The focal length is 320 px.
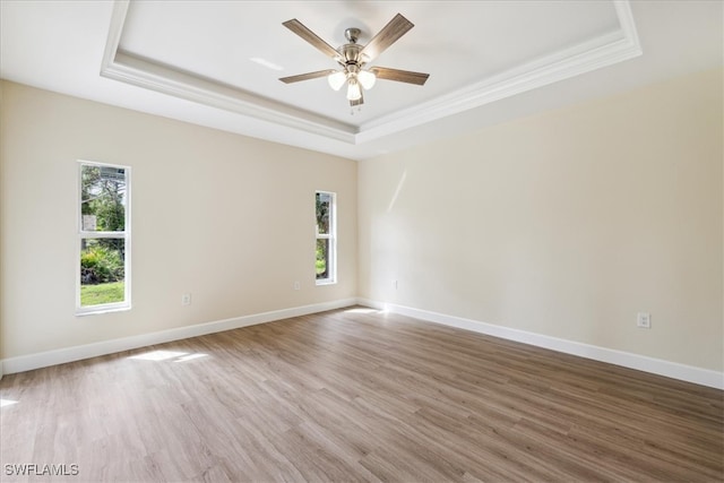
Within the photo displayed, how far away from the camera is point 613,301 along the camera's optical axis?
3.17m

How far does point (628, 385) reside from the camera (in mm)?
2699

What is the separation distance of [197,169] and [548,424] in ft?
14.3

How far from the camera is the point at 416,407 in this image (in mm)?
2367

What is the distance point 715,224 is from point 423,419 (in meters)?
2.89

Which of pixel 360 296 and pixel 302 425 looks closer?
pixel 302 425

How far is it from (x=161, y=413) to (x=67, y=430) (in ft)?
1.70

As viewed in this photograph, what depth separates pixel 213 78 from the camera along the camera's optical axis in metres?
3.25

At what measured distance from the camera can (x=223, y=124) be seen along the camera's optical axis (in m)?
4.00

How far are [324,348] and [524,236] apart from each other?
2677 millimetres

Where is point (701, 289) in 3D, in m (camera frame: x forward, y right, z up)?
(2.73, 2.89, -0.40)

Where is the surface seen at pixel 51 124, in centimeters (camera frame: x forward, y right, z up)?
(309, -299, 112)

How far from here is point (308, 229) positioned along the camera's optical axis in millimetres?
5191

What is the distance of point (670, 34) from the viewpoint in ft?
7.30

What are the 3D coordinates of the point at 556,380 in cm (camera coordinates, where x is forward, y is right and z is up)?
(279, 169, -121)

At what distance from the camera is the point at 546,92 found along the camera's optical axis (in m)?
3.09

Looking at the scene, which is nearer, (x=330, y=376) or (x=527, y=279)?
(x=330, y=376)

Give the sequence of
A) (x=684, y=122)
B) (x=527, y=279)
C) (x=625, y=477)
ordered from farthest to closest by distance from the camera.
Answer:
(x=527, y=279), (x=684, y=122), (x=625, y=477)

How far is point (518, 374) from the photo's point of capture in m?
2.91

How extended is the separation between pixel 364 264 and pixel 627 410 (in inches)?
159

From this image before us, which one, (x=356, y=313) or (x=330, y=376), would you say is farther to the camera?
(x=356, y=313)

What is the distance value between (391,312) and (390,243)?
113 cm

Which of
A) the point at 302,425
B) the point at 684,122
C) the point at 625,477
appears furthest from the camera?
the point at 684,122
